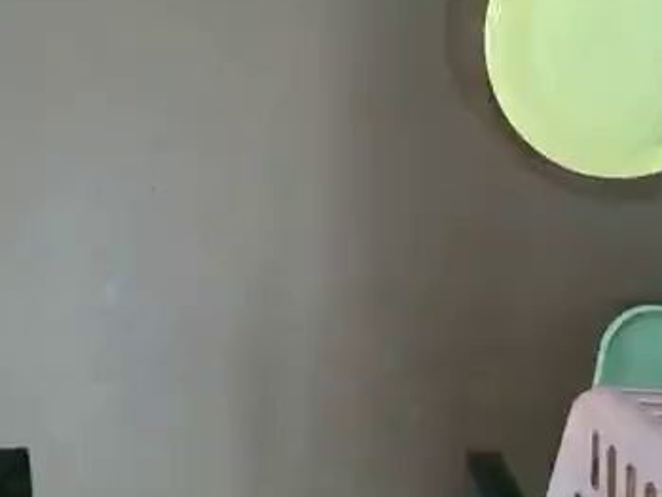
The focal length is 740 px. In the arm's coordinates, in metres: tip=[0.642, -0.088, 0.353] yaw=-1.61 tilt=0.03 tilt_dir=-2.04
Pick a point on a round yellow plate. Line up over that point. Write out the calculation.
Round yellow plate: pixel (626, 14)
Where the gripper would land: (272, 226)
Gap right in the image ≈ 0.236 m
Gap up in the image ≈ 0.141 m
Image right, in the arm's axes = (cos(yaw), sin(yaw)) = (cos(-1.61), sin(-1.61)) = (-0.039, -0.999)
Image up, in the arm's axes = (-sin(yaw), cos(yaw)) = (0.999, -0.039)
Move = gap right * image right + gap up * image up = 0.236 * (-0.039, -0.999) + 0.141 * (0.999, -0.039) = (0.132, -0.241) m
Target = tip + move = (0.642, -0.088) + (0.132, -0.241) = (0.774, -0.329) m
Distance to move = sqrt(0.132^2 + (-0.241)^2) = 0.275 m
Already lined up (within 0.02 m)? 0.275 >= 0.02, so no
